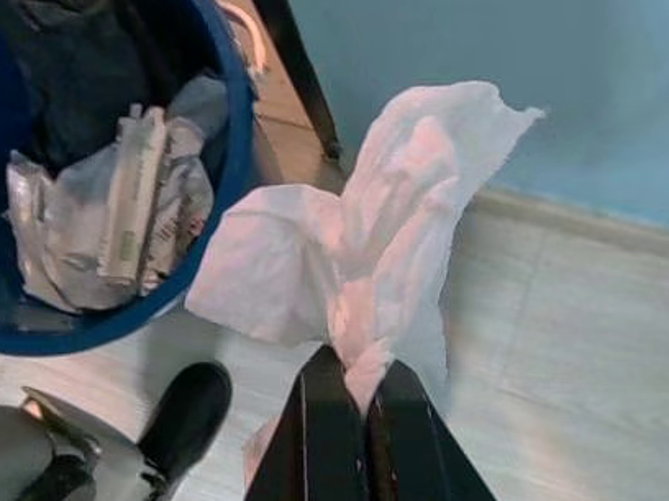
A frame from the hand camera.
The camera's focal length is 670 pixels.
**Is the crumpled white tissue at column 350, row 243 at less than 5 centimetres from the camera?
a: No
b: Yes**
a

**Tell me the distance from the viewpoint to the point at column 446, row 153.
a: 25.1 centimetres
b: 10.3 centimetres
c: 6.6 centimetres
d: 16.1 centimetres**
b

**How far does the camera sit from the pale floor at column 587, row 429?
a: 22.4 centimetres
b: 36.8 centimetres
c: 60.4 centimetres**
c

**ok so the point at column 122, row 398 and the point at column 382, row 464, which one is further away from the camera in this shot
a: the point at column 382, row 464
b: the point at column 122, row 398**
b

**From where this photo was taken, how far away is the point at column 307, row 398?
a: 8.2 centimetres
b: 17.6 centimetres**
a

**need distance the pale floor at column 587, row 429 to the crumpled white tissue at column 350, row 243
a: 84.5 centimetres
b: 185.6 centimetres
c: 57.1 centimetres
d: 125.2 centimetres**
c

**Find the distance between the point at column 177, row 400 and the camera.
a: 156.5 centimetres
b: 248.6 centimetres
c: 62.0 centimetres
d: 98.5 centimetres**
c

